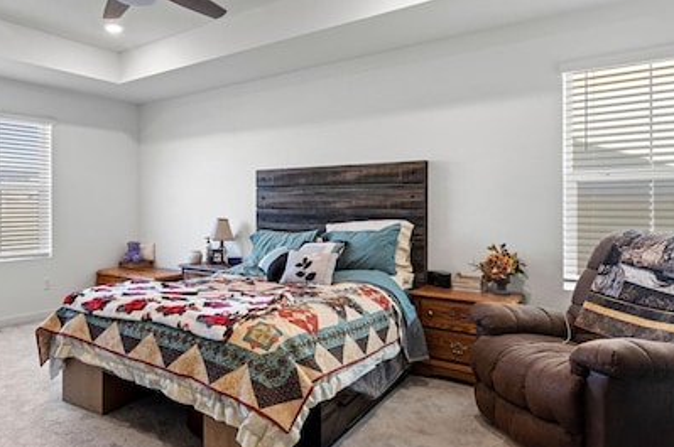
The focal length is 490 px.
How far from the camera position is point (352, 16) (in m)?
3.45

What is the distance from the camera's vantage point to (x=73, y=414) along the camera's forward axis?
2.72 m

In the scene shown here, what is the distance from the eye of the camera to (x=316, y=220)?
175 inches

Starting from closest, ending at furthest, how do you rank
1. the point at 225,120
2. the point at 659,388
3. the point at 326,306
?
the point at 659,388
the point at 326,306
the point at 225,120

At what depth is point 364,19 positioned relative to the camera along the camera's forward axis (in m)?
3.43

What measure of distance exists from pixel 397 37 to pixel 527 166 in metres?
1.36

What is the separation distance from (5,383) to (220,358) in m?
2.00

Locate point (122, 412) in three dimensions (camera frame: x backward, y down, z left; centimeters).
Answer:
(-278, 114, 130)

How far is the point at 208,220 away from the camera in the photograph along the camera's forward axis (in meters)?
5.29

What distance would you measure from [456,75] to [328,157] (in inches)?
50.1

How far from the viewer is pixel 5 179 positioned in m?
4.50

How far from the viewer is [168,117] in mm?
5560

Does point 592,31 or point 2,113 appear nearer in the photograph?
point 592,31

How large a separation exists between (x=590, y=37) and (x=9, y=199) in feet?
17.2

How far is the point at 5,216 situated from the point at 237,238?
2.40m

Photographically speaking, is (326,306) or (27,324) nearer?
(326,306)

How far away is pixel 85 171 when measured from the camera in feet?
17.1

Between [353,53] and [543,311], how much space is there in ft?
8.13

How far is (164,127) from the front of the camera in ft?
18.3

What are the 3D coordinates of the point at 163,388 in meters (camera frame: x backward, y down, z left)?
(-2.37, 0.84, 0.89)

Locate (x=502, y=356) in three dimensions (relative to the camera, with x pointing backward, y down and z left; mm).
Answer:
(-2714, 688, -828)

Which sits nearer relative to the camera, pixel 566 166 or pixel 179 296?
pixel 179 296

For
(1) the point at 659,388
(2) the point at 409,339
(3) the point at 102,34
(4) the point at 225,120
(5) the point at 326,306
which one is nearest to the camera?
(1) the point at 659,388
